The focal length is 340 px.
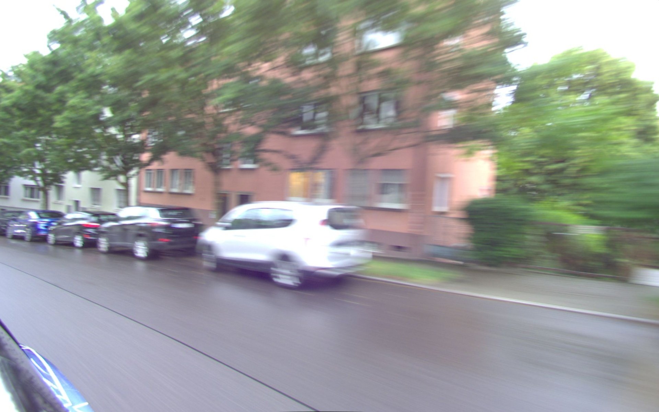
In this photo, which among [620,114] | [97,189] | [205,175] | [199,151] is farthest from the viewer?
[97,189]

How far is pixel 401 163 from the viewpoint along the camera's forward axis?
39.9 ft

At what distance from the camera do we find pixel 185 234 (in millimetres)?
10401

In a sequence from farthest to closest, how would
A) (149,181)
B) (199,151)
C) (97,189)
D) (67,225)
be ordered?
(97,189), (149,181), (67,225), (199,151)

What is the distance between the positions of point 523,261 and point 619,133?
4356mm

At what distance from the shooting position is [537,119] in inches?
444

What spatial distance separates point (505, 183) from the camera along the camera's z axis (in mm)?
23908

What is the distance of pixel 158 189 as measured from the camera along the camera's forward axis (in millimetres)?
22454

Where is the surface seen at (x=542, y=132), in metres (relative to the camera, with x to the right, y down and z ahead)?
(6.92, -2.23, 10.88)

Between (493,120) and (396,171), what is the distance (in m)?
3.86

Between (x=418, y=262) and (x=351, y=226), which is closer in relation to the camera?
(x=351, y=226)

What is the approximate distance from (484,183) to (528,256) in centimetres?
955

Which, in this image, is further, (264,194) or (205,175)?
(205,175)

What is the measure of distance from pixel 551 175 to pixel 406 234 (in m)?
16.1

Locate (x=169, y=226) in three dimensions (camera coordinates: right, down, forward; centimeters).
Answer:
(-458, 63, 1013)

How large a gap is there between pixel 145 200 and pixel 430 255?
19212 mm

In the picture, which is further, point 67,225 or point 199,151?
point 67,225

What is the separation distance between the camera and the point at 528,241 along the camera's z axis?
9.67m

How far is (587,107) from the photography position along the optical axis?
1032cm

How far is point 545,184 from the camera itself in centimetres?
2232

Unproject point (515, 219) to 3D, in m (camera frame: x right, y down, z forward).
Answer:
(5.41, 0.41, 9.70)

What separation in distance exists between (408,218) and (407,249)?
1118 millimetres

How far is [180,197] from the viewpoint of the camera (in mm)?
20308
